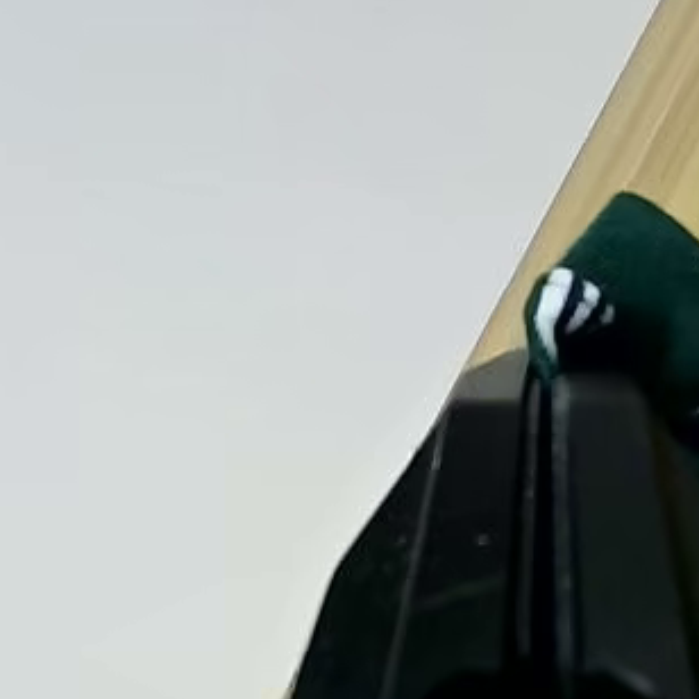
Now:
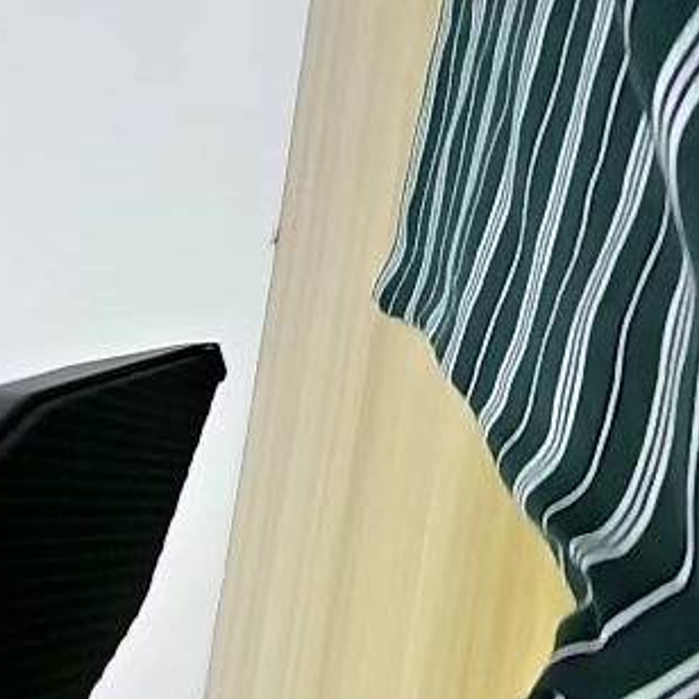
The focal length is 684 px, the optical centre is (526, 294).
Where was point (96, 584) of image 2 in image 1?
on the gripper
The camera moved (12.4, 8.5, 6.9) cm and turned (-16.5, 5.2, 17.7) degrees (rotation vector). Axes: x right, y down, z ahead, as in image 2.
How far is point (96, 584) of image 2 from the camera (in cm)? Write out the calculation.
Same point in image 1: it moves with the camera, so can't triangulate
Estimated depth ≈ 6.7 cm
